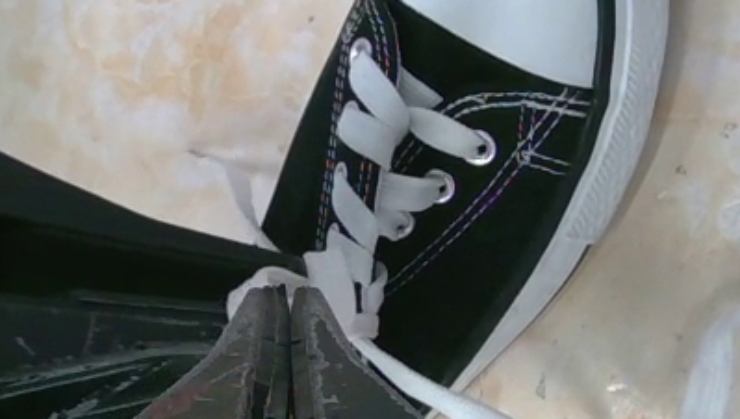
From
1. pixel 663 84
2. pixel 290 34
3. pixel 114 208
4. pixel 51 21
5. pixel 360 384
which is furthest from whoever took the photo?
pixel 51 21

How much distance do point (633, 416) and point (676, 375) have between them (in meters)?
0.016

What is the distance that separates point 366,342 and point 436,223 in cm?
3.8

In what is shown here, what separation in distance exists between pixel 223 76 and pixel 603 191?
150 mm

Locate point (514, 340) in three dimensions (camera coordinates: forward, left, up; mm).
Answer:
(227, -40, -36)

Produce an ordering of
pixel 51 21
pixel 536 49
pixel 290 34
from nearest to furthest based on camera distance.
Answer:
pixel 536 49, pixel 290 34, pixel 51 21

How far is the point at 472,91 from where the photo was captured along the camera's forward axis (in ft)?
0.672

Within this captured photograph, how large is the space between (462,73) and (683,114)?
0.060 m

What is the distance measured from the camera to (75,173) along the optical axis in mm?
335

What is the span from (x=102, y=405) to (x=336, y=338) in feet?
0.201

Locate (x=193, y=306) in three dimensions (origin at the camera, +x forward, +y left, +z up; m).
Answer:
(0.167, 0.037, -0.020)

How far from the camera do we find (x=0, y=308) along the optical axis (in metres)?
0.136

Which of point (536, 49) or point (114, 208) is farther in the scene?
point (536, 49)

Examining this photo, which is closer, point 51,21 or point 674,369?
point 674,369

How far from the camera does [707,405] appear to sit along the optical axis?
0.213 m

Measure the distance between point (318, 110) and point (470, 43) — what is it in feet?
0.178

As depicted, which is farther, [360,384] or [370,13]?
[370,13]

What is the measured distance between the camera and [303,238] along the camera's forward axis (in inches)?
9.24

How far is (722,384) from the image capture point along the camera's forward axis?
0.693ft

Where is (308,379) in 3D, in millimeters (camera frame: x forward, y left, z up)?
(99, 8, -21)

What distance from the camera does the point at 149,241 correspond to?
16.0 centimetres

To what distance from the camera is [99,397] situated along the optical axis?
14.9 centimetres

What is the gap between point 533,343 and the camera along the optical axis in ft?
0.774
